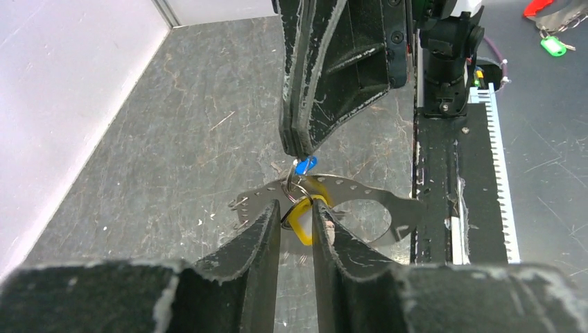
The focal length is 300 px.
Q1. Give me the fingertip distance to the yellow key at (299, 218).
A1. about 1.5 cm

